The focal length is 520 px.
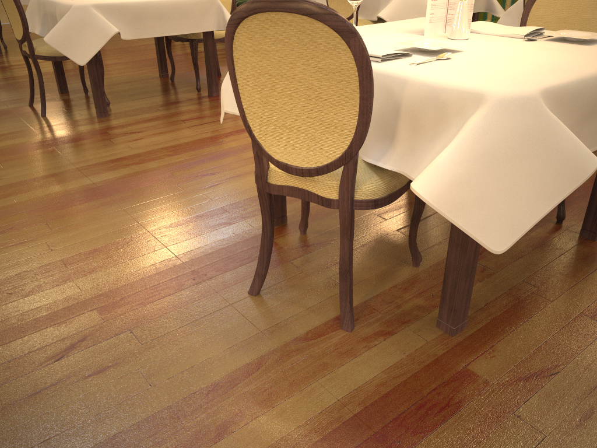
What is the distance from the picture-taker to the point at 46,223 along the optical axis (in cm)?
227

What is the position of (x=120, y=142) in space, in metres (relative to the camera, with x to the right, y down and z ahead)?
(-1.11, -0.51, 3.22)

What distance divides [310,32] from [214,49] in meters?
3.04

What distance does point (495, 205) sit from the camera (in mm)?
1212

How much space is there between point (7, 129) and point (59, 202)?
4.60 ft

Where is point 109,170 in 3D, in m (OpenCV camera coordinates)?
(-1.03, -0.29, 2.81)

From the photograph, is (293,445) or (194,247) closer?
(293,445)

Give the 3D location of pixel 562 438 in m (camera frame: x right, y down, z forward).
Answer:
(0.64, 0.52, 1.25)

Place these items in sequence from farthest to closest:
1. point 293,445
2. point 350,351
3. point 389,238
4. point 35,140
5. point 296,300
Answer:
point 35,140 → point 389,238 → point 296,300 → point 350,351 → point 293,445

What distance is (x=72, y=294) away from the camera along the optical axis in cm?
179

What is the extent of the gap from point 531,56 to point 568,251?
833 millimetres

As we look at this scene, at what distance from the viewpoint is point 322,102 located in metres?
1.34

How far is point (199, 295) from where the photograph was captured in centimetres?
178

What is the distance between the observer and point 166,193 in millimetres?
2533

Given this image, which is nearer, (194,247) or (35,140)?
(194,247)

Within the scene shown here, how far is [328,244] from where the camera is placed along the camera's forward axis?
208cm

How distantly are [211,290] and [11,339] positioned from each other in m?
0.63

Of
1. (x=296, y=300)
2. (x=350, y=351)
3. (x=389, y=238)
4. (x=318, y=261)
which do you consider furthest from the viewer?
(x=389, y=238)

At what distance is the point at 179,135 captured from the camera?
3322 millimetres

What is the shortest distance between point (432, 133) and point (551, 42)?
79 centimetres

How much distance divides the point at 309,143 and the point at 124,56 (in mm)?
5138

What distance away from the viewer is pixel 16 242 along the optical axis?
212 centimetres

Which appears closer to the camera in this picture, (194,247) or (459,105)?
(459,105)
